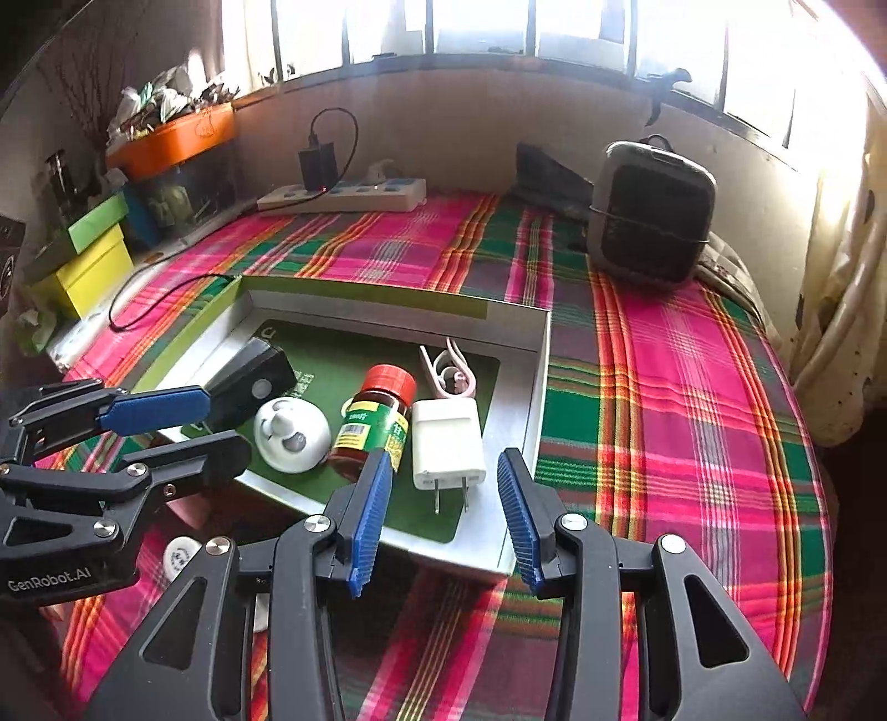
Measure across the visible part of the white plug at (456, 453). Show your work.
Physical span: about 3.2 cm
Edge pixels: (412, 459), (482, 450)
Apparent span = sqrt((482 - 412)^2 + (459 - 450)^2) = 71 px
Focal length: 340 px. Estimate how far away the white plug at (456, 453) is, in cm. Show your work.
Distance = focal length * physical span / apparent span = 340 * 3.2 / 71 = 15.3 cm
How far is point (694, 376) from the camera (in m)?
0.205
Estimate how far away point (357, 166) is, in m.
0.466
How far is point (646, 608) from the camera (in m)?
0.057
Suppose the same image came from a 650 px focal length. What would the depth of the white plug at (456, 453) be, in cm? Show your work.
Distance = focal length * physical span / apparent span = 650 * 3.2 / 71 = 29.3 cm
